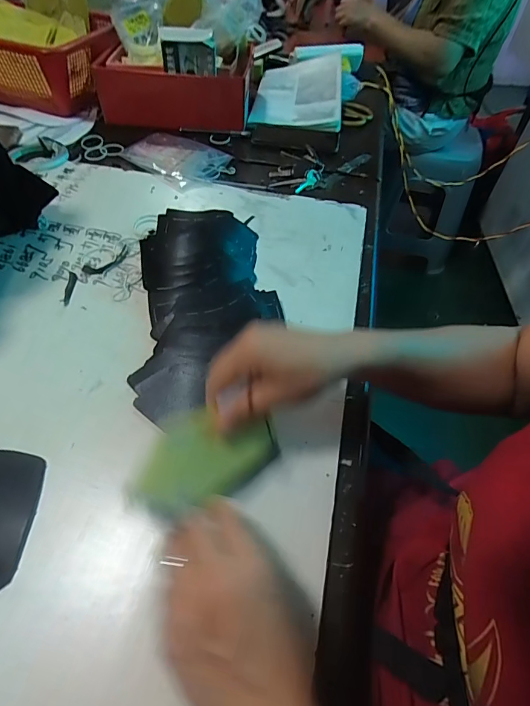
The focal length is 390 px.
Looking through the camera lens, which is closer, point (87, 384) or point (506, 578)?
point (506, 578)

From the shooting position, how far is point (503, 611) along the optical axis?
193 millimetres

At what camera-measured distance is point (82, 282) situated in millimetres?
495

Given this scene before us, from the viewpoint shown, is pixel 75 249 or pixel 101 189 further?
pixel 101 189

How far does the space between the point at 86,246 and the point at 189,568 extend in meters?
0.46

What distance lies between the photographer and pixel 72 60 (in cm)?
70.3

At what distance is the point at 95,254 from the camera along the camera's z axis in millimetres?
527

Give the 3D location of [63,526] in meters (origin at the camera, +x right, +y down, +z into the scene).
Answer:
(-0.168, 0.145, 0.322)

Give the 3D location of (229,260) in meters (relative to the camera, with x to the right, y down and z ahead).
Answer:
(-0.044, -0.116, 0.482)

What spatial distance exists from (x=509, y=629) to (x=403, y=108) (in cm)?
142.0

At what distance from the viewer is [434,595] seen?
1.049ft

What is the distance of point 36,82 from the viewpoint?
701 millimetres

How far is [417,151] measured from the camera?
1.28 metres

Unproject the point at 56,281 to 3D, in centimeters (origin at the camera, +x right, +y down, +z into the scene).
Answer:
(-26.7, -9.1, 49.3)

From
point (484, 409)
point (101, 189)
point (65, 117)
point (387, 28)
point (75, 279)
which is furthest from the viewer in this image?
point (387, 28)

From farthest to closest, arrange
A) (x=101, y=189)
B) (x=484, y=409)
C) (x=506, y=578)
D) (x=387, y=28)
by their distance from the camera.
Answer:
(x=387, y=28) > (x=101, y=189) > (x=484, y=409) > (x=506, y=578)

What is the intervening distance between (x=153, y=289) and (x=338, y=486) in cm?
30.4

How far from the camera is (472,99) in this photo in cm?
119.7

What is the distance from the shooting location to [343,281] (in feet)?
1.68

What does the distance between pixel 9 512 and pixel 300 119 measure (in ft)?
2.62

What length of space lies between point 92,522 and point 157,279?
0.898ft

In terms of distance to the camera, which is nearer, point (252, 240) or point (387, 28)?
point (252, 240)

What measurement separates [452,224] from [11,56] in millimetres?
1444
